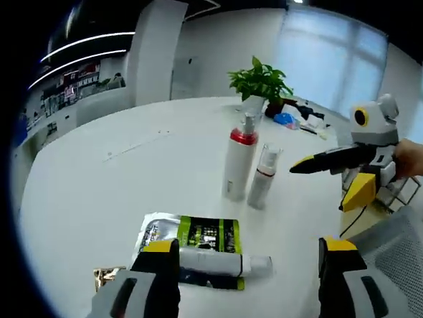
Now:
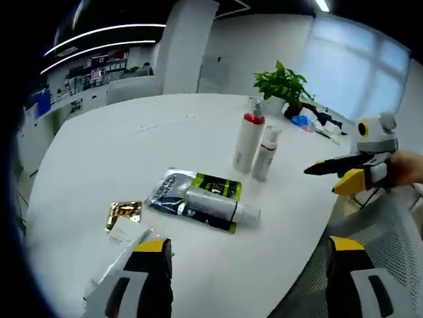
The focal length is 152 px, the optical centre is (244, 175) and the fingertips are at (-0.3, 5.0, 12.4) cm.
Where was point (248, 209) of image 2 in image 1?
[255, 259]
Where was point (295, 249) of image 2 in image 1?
[311, 288]
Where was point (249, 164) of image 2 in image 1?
[243, 190]
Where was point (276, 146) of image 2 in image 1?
[275, 170]
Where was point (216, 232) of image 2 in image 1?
[221, 294]
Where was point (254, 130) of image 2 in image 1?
[246, 151]
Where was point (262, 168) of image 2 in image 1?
[260, 196]
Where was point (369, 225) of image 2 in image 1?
[381, 243]
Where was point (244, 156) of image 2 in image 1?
[236, 183]
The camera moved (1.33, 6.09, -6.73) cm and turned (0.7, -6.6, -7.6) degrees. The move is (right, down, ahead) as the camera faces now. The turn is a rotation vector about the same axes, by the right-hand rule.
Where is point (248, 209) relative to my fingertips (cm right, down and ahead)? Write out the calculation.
Same point in image 1: (255, 259)
Lens distortion: too large to triangulate
Estimated depth ≈ 23.4 cm
Right of the camera = (x − centre x) × depth ÷ focal length = (248 − 244) × 23.4 ÷ 152 = 0.6 cm
Down from the camera = (y − centre y) × depth ÷ focal length = (209 − 175) × 23.4 ÷ 152 = 5.2 cm
From the fingertips = (right, down, depth) − fingertips = (0.6, 5.2, 23.4) − (-0.3, 5.0, 12.4) = (0.9, 0.2, 11.0) cm
Between the fingers? no
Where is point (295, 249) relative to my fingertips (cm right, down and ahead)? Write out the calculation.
Same point in image 1: (311, 288)
Lens distortion: too large to triangulate
Estimated depth ≈ 22.0 cm
Right of the camera ≈ 8.4 cm
Down from the camera ≈ 12.2 cm
From the fingertips = (right, down, depth) − fingertips = (8.4, 12.2, 22.0) − (-0.3, 5.0, 12.4) = (8.7, 7.2, 9.6) cm
Between the fingers? no
